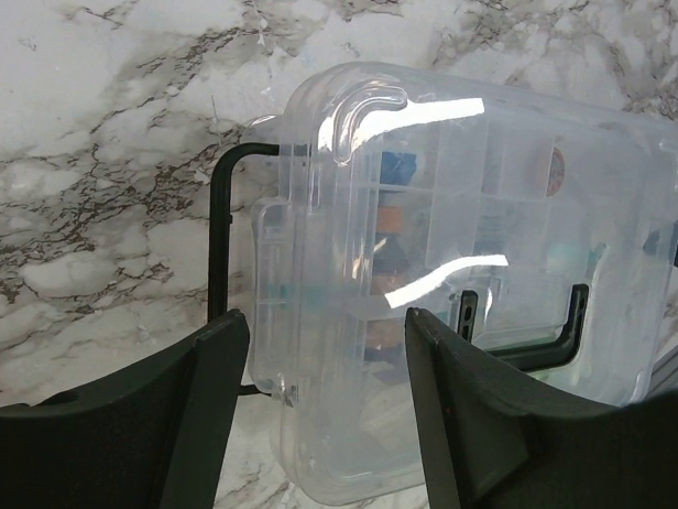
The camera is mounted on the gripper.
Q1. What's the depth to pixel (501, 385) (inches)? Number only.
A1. 3.2

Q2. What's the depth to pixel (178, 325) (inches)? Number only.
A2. 10.0

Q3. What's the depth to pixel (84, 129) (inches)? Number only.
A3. 8.4

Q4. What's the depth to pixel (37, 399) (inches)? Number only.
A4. 8.7

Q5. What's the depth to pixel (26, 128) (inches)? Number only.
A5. 8.0

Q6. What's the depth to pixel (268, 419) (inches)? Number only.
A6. 11.6

